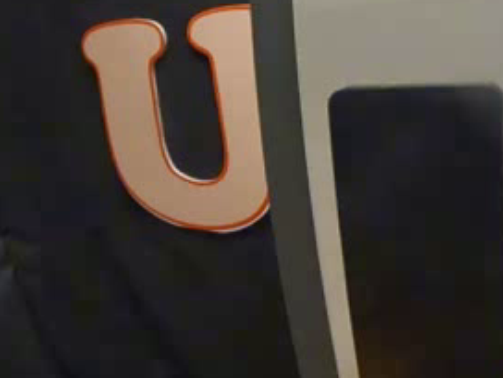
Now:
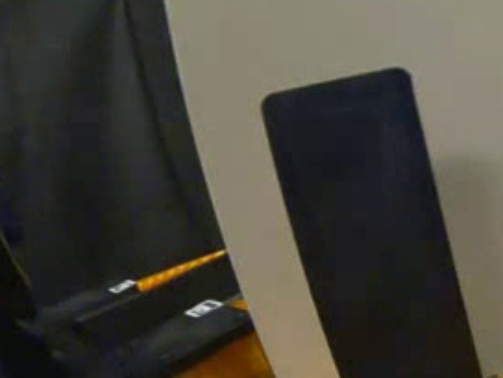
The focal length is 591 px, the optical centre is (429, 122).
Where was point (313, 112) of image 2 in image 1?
moved
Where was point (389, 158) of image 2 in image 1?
moved
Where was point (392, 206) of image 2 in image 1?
moved
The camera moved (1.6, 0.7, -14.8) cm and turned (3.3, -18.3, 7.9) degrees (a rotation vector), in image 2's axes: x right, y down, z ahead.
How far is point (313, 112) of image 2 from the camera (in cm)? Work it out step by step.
Same point in image 1: it moved, so can't triangulate
Depth by eye ≈ 10.1 cm
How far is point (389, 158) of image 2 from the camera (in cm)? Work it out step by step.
Same point in image 1: it moved, so can't triangulate
Depth by eye ≈ 10.3 cm
